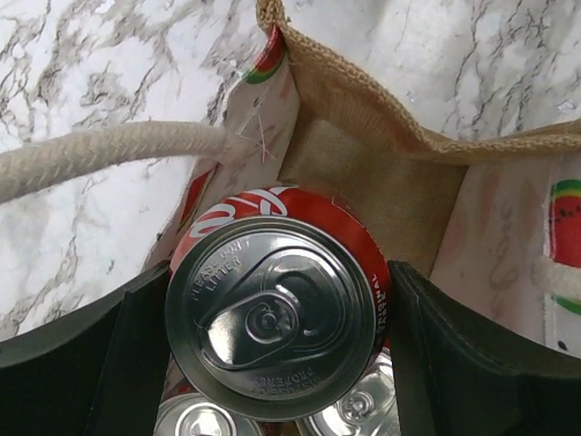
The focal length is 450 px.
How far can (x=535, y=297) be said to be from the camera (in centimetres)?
16.5

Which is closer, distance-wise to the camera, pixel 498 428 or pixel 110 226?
pixel 498 428

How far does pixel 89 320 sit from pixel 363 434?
0.432ft

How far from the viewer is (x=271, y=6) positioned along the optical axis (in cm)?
14.4

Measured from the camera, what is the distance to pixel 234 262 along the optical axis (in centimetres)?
11.4

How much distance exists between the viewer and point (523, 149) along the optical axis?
0.142 metres

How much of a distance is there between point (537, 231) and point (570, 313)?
30 mm

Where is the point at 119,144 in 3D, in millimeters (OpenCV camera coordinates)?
(-42, -18, 111)

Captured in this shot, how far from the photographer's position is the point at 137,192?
312 mm

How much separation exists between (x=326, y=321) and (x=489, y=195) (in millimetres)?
149

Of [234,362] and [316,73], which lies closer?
[234,362]

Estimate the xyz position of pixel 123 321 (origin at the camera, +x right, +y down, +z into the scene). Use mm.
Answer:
(-36, 22, 97)

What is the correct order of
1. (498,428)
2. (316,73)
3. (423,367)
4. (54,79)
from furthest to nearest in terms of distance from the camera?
(54,79) > (316,73) > (423,367) > (498,428)

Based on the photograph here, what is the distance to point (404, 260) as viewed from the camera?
291 mm

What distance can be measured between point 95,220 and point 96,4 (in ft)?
0.493

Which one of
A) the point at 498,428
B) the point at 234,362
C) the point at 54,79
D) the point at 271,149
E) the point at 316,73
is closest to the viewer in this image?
the point at 498,428

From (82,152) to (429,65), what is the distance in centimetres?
24.7

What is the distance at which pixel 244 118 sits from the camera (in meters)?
0.172

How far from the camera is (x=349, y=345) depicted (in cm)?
11.4

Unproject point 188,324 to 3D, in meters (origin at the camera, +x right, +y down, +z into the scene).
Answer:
(-0.026, 0.027, 0.117)

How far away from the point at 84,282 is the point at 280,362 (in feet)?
0.808

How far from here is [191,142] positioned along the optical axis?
0.455ft

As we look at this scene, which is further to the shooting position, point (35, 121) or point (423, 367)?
point (35, 121)
